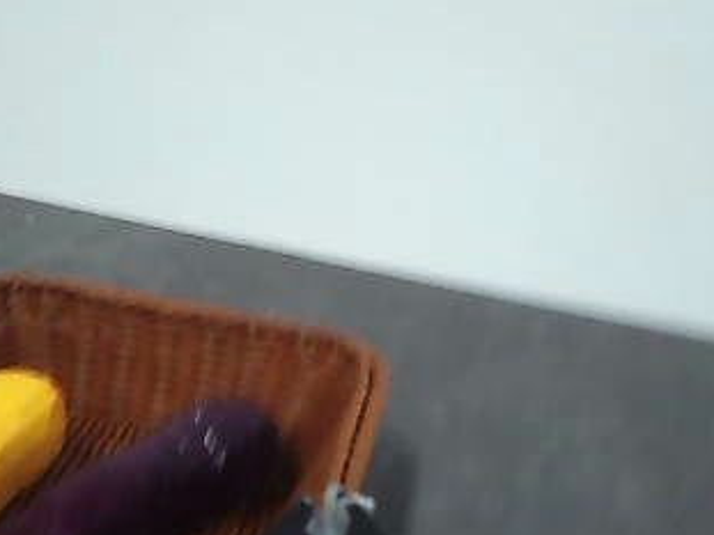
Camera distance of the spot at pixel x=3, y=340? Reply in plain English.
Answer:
461 mm.
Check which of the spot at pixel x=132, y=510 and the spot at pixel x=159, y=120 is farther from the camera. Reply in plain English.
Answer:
Probably the spot at pixel x=159, y=120.
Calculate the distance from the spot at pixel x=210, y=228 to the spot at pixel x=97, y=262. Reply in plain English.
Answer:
Just about 116 mm.
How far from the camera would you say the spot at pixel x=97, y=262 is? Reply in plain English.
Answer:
705 mm from the camera.
